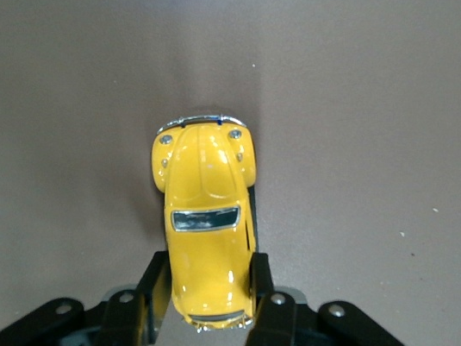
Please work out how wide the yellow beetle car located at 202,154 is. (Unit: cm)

3.7 centimeters

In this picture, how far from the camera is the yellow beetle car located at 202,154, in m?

0.133 meters

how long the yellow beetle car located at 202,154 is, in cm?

9.3 centimeters

